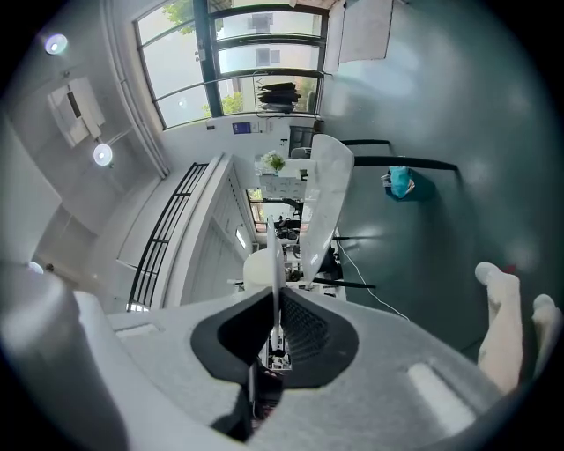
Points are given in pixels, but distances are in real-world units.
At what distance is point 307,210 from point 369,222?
30.36 inches

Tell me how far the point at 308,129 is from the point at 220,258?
4200mm

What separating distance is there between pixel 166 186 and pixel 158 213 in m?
1.105

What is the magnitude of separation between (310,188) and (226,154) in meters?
3.543

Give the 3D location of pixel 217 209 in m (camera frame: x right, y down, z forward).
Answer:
(-1.692, -0.418, 3.436)

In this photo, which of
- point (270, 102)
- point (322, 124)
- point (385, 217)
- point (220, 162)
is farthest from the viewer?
point (220, 162)

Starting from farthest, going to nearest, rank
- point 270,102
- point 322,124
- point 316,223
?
point 322,124 → point 270,102 → point 316,223

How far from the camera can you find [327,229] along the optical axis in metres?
0.671

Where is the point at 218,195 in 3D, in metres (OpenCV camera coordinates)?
(-1.428, -0.667, 2.922)

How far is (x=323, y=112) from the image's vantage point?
246.8 cm

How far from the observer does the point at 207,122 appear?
2706 mm

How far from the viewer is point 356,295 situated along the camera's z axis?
1.468m

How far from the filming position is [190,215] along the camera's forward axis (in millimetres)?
2295

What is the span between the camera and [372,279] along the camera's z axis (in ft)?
3.936

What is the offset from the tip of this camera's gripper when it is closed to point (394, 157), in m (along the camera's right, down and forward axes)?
(0.511, -0.348, 0.333)

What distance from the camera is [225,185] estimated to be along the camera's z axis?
3.900 m

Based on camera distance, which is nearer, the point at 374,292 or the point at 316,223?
the point at 316,223

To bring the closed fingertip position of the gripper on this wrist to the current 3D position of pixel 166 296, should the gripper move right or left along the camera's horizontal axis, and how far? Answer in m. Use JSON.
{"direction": "left", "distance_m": 1.732}

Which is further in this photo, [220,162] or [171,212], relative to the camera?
[220,162]

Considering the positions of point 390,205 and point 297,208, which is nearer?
point 390,205

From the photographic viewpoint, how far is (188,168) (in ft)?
12.198

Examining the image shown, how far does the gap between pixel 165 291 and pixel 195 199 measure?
5.850ft

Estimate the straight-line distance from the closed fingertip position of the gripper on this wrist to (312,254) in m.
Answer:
0.904

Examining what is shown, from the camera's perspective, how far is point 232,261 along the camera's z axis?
4464 millimetres

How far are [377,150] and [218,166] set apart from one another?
3.423m

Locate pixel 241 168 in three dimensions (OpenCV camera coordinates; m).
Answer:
(-1.177, -1.763, 3.943)

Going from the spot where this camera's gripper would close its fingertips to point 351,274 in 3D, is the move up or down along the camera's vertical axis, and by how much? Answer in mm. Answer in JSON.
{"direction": "down", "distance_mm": 645}
